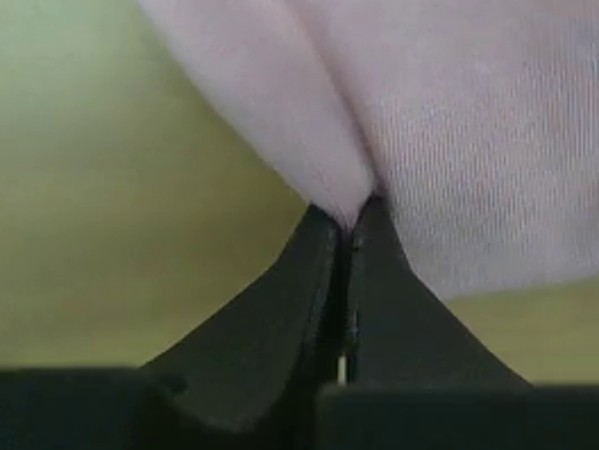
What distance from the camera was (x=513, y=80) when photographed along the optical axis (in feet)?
0.439

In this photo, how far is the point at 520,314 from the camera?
0.543 ft

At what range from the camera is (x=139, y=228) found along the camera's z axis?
15.6cm

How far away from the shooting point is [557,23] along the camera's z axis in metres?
0.130

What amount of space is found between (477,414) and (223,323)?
0.064m

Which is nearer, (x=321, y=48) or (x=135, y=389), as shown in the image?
(x=135, y=389)

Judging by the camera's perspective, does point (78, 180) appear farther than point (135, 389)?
Yes

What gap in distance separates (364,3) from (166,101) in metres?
0.036

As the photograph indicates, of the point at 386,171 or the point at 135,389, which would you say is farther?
the point at 386,171

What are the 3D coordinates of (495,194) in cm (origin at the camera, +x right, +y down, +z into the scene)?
(3.1, -0.5, 14.0)

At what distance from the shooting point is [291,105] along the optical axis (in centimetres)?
13.7

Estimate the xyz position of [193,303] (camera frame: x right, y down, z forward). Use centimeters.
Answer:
(-1.8, 1.3, 16.4)

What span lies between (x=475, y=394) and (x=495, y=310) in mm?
135

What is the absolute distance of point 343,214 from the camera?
0.455 feet

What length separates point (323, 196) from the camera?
0.467 ft

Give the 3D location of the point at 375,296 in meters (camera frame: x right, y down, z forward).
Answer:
(0.009, 0.008, 0.101)

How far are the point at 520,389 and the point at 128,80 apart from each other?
0.116 meters

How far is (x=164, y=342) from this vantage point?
169mm

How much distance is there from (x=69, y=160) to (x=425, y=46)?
0.200ft

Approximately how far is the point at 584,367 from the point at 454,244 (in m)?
0.047

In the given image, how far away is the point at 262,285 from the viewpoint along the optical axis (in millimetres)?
107
